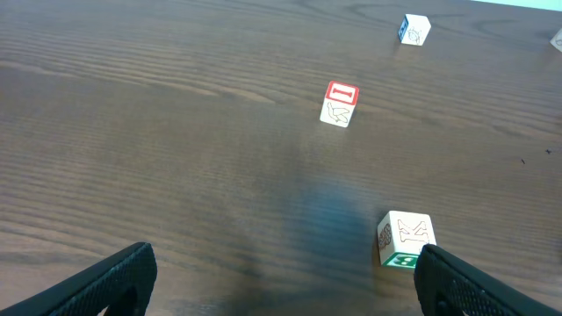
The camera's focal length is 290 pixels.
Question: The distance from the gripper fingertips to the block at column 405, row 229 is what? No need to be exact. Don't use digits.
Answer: thirteen centimetres

